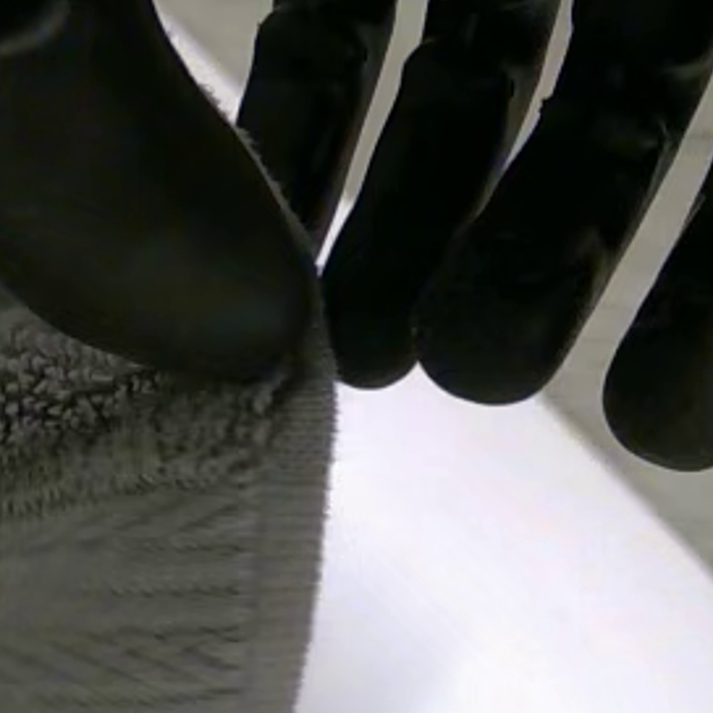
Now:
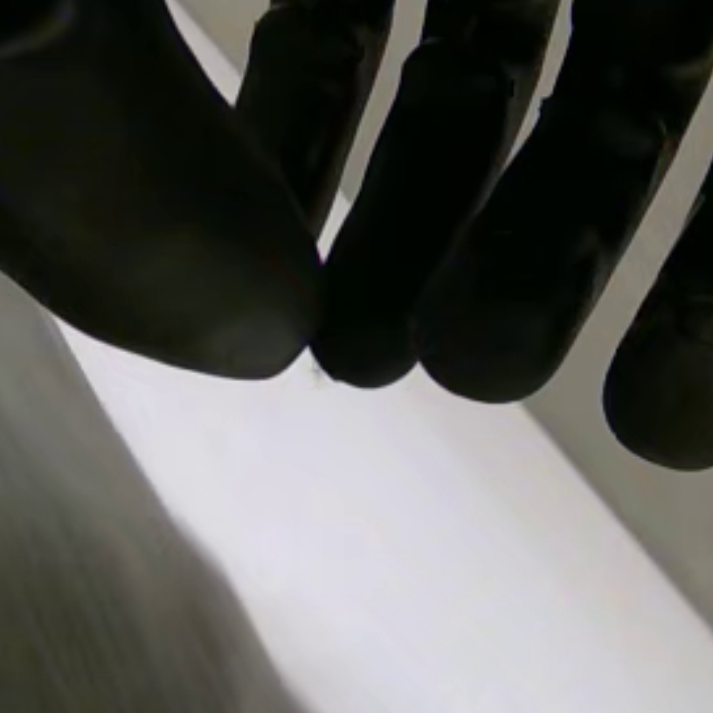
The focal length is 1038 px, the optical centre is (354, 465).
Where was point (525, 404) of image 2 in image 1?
hidden
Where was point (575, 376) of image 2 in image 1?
hidden
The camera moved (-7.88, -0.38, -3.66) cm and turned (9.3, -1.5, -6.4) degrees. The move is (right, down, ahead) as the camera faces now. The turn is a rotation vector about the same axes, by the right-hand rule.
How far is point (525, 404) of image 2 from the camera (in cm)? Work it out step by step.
Same point in image 1: hidden, so can't triangulate
Estimated depth ~ 69.3 cm
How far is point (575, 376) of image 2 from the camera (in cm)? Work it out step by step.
Same point in image 1: hidden, so can't triangulate
Estimated depth ~ 68.2 cm
